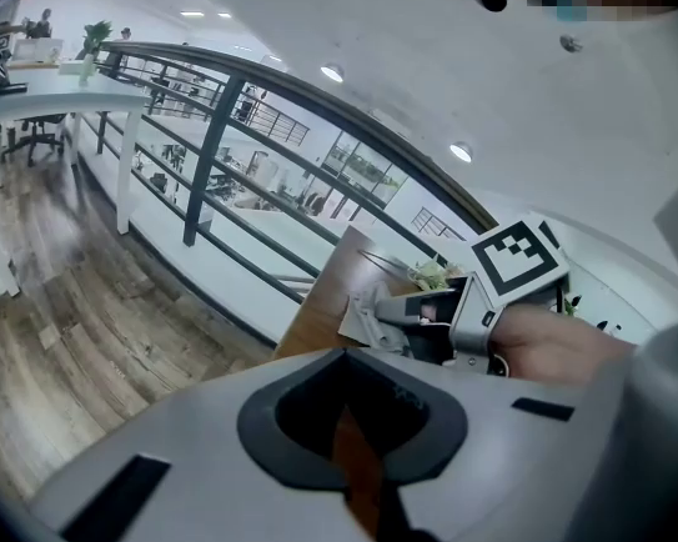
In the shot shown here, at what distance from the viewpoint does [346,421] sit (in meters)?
0.136

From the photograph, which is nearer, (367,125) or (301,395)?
(301,395)

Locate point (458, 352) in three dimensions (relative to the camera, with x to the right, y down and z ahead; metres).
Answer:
(0.095, 0.067, 0.130)

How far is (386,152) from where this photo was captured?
49.3 cm

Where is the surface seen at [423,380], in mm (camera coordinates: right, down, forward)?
(35, 46, 70)

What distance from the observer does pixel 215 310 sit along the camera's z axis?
0.811 m

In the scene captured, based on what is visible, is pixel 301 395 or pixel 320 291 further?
pixel 320 291

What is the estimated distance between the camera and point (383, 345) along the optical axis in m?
0.206

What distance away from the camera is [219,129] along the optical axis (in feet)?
1.765

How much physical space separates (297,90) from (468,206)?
649 mm

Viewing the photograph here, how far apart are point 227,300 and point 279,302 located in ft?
0.847

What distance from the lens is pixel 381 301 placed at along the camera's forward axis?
22.5 centimetres

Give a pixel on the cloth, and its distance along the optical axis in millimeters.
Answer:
[362,316], 241 millimeters

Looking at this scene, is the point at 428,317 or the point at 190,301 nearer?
the point at 428,317

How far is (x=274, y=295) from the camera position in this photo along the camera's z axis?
2.787 feet

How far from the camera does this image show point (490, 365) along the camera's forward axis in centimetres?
11.3

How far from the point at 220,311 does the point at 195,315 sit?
11.6cm

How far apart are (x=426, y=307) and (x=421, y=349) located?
58 mm
